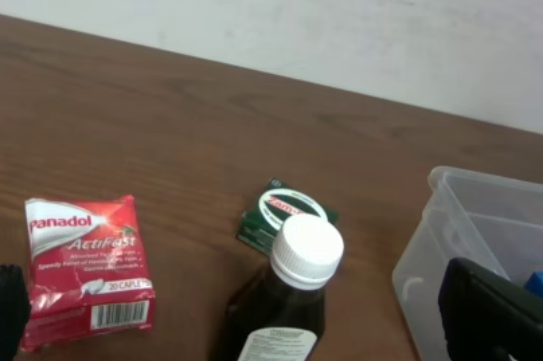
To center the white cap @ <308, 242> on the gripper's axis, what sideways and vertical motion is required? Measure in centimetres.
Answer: 3.8 centimetres right, 5.8 centimetres down
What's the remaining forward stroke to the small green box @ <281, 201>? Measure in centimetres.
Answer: about 21.7 centimetres
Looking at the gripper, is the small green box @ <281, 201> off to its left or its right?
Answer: right
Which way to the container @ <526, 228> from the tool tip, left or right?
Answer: right
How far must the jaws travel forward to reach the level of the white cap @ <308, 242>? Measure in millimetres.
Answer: about 82 millimetres
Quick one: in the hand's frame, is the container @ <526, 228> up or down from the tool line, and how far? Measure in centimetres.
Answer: 13.1 centimetres down
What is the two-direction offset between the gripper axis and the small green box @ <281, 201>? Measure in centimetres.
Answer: 4.6 centimetres right, 13.3 centimetres down
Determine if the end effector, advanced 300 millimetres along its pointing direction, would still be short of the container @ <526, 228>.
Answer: no
